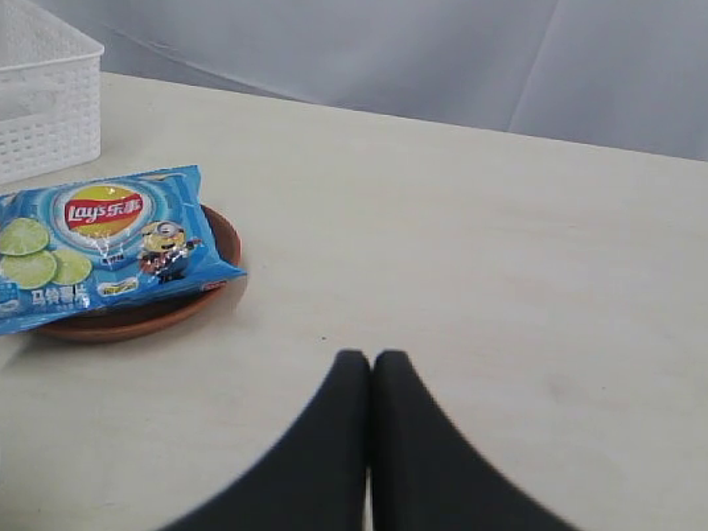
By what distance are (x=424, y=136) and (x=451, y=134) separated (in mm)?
31

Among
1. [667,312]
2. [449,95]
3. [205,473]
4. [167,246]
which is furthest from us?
[449,95]

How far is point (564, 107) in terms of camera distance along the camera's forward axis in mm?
826

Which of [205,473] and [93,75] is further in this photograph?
[93,75]

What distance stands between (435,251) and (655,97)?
18.44 inches

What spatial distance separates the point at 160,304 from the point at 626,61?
2.106 feet

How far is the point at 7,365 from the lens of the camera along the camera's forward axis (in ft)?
1.165

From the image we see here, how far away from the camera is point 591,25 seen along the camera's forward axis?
30.05 inches

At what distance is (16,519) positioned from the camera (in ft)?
0.942

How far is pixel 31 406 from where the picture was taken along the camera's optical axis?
33.5 centimetres

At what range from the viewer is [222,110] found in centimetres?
65.1

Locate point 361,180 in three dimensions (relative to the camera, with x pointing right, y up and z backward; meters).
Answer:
(0.006, 0.075, -0.566)

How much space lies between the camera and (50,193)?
15.40 inches

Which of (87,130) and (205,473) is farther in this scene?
(87,130)

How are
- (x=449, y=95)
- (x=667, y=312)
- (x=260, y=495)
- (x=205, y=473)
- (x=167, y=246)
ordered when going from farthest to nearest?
(x=449, y=95) > (x=667, y=312) > (x=167, y=246) > (x=205, y=473) > (x=260, y=495)

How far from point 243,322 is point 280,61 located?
0.622 m

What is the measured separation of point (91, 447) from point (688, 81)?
750 millimetres

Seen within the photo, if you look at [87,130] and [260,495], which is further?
[87,130]

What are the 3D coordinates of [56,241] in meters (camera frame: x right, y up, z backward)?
(-0.167, 0.014, -0.367)

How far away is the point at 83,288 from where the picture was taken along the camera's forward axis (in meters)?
0.355

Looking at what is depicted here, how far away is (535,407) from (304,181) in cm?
27.6

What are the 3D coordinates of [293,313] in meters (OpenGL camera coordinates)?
(-0.038, -0.030, -0.413)

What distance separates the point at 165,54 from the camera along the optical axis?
955 mm
